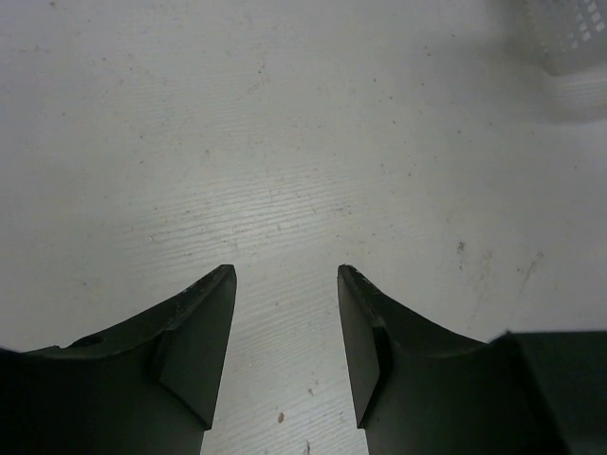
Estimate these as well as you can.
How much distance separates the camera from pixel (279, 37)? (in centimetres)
28.6 centimetres
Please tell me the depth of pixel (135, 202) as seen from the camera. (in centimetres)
22.2 centimetres
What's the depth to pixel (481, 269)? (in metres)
0.315 metres
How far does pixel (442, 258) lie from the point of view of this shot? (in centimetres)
30.2 centimetres
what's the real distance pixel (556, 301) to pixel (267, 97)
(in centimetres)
31.9 centimetres
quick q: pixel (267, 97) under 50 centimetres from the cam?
Yep
